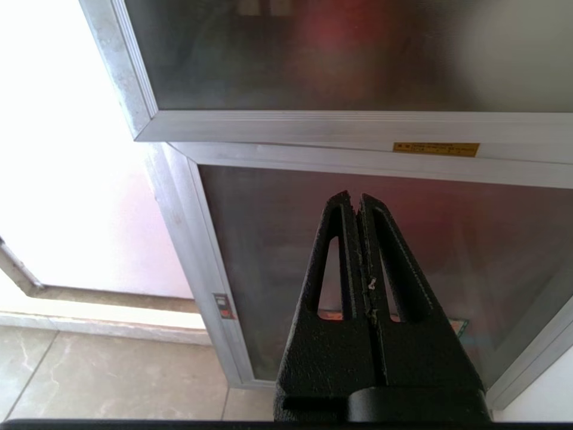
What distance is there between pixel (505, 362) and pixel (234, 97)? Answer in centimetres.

70.7 cm

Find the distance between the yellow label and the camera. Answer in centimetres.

38.7 cm

